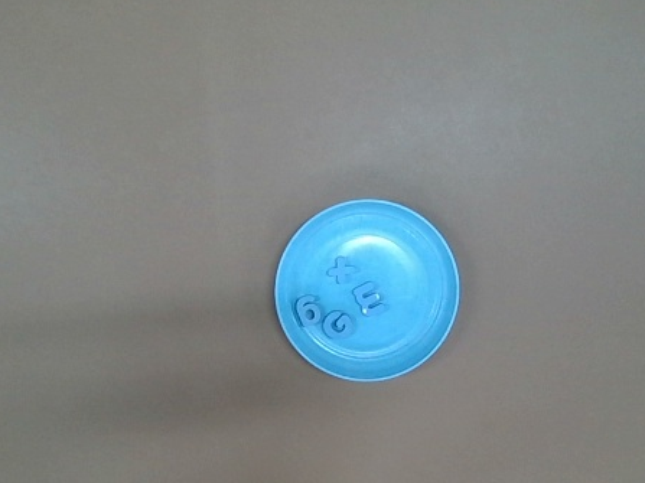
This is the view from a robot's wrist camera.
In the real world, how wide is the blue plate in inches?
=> 7.7 inches
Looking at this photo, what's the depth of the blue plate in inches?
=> 24.1 inches
